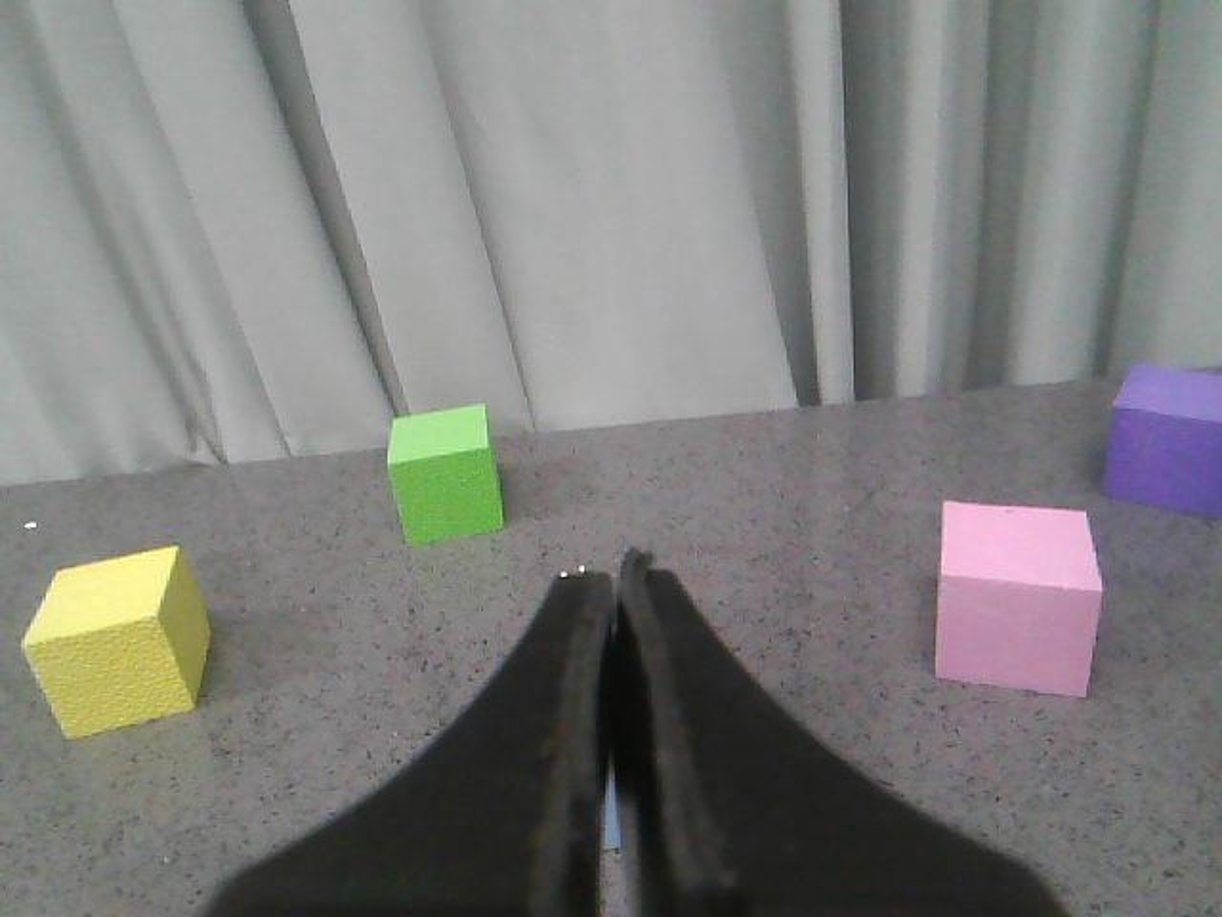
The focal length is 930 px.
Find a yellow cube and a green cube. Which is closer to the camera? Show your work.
Yellow cube: pixel (117, 639), depth ≈ 44.1 cm
Green cube: pixel (440, 457), depth ≈ 55.3 cm
Depths: 44.1 < 55.3
Closer to the camera: yellow cube
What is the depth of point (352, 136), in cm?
58.3
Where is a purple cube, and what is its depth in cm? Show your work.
Position in the image: (1165, 449)
Opposite edges: (1162, 505), (1177, 369)
Span in pixels = √((1177 - 1162)² + (505 - 369)²) = 137 px
Actual span ≈ 7.9 cm
Distance = focal length × actual span / span in pixels = 930 × 7.9 / 137 = 53.6 cm
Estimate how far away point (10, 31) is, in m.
0.579
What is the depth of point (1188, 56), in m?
0.611
